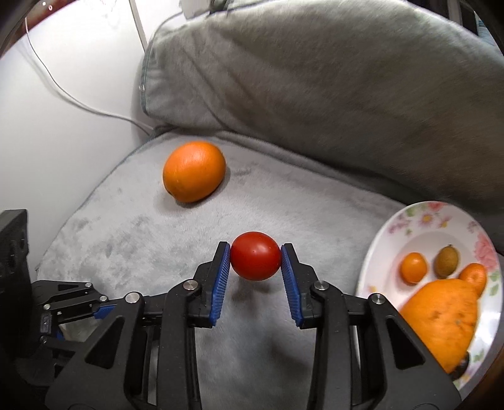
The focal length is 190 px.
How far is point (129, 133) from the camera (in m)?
0.321
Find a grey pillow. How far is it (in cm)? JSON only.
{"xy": [315, 79], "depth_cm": 13.8}
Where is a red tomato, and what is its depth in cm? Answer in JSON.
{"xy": [256, 256], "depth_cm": 10.8}
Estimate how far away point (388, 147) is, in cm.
13.5
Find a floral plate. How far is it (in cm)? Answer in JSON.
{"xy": [419, 221], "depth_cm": 12.2}
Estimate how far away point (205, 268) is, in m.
0.091
